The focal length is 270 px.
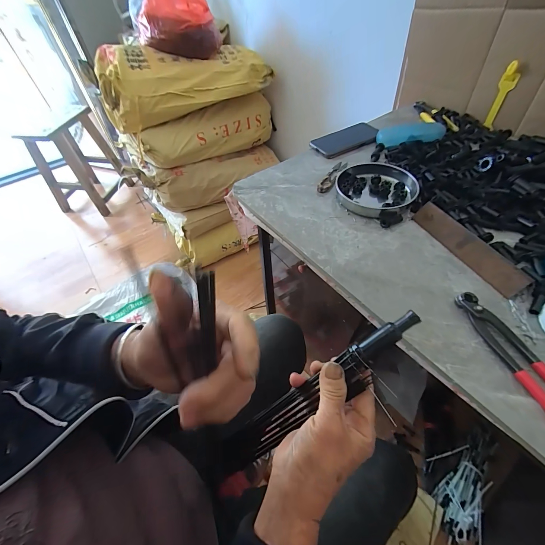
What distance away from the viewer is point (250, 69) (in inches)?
41.63

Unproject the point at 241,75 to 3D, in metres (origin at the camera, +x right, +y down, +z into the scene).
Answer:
(-0.121, -0.766, 1.042)

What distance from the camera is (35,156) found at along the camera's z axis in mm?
1848

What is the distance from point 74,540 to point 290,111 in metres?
1.66

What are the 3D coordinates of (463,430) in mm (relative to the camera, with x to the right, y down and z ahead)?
(639, 530, 896)

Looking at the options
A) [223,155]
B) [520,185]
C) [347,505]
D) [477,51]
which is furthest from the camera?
[223,155]

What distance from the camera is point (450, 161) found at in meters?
0.55

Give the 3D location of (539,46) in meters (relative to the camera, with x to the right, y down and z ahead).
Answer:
(0.541, -0.458, 0.550)

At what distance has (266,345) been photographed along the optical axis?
1.691 ft

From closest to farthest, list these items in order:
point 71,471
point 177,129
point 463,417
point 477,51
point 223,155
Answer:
point 71,471, point 477,51, point 463,417, point 177,129, point 223,155

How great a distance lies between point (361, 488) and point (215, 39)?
4.668 ft

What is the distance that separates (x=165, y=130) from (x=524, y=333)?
118.8 cm

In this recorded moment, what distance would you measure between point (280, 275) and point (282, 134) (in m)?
0.77

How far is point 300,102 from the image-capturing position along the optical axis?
1.47 m

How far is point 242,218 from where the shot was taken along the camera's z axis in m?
0.63

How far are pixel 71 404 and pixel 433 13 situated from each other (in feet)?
3.36

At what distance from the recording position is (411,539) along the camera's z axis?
76.7 cm

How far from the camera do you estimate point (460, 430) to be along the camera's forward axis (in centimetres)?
89.8

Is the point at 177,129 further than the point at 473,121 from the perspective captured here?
Yes

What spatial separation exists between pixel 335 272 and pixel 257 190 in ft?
0.81

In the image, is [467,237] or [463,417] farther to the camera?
[463,417]

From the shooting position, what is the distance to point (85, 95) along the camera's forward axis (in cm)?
203.3
